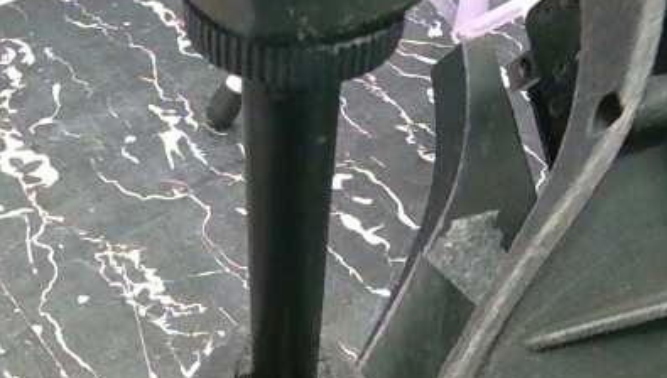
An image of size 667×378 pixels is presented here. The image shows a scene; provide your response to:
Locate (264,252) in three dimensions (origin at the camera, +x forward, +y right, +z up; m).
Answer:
(0.086, -0.008, -0.008)

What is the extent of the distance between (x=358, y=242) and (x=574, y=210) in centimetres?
27.0

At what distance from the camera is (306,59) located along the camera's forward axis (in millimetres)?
65

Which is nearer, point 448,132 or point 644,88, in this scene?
point 644,88

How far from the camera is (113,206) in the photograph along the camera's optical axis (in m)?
0.41

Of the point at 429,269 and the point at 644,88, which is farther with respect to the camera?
the point at 429,269

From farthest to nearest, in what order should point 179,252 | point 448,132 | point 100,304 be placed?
1. point 179,252
2. point 100,304
3. point 448,132

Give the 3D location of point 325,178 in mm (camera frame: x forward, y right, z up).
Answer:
(80, -1, 1)

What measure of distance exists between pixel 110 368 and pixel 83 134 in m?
0.18

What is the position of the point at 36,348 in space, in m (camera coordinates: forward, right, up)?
(0.338, -0.143, -0.076)

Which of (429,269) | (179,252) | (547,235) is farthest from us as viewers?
(179,252)

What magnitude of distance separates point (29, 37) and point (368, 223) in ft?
0.96

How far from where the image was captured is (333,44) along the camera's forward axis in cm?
6.5

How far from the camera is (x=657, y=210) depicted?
0.15 meters

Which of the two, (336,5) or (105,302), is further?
(105,302)

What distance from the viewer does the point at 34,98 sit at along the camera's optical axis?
0.47 m

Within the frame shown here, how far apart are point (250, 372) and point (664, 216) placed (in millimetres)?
90

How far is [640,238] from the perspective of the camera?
0.14 m

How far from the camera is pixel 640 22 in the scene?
14.0cm

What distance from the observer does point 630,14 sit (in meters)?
0.14

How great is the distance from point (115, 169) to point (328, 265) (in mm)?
144

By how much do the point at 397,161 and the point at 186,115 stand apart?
0.453 ft

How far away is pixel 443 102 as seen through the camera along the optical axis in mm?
213
